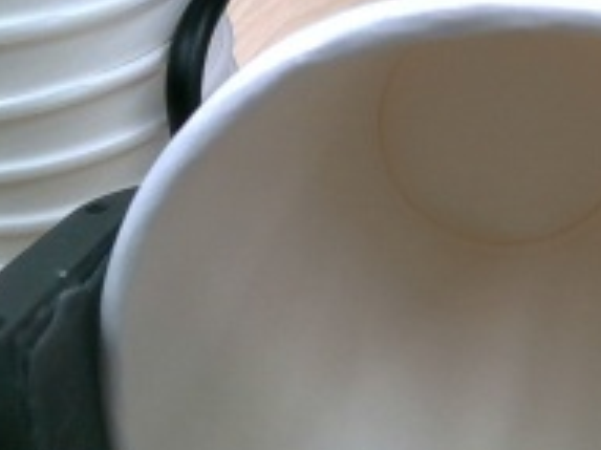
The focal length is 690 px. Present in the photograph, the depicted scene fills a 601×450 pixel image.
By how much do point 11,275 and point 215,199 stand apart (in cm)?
2.1

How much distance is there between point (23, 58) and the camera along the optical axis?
0.393 ft

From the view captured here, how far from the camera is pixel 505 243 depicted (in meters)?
0.13

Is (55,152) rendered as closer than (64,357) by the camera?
No

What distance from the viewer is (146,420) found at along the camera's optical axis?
7.9 cm

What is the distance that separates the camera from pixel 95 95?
129 mm

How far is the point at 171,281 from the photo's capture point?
0.08m

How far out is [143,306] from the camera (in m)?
0.07

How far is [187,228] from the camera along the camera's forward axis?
7.5 cm

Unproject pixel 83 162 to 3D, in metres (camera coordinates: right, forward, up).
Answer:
(-0.041, 0.137, 0.012)

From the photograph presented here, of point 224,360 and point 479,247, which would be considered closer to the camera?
point 224,360

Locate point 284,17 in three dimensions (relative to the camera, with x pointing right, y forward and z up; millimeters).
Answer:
(-8, 375, 115)

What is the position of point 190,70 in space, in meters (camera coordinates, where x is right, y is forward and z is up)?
(-0.020, 0.131, 0.029)

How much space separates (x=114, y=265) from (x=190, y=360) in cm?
1.9

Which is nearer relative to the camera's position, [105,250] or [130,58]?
[105,250]

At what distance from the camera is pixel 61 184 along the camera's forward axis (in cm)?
14.1

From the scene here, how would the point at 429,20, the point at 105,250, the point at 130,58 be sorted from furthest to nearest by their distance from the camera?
1. the point at 130,58
2. the point at 105,250
3. the point at 429,20

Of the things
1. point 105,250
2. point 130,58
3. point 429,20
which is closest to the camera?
point 429,20

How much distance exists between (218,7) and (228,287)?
70mm

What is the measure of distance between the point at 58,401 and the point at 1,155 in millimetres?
76

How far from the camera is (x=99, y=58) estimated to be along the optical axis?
126mm

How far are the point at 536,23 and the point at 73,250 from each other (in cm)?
5.2
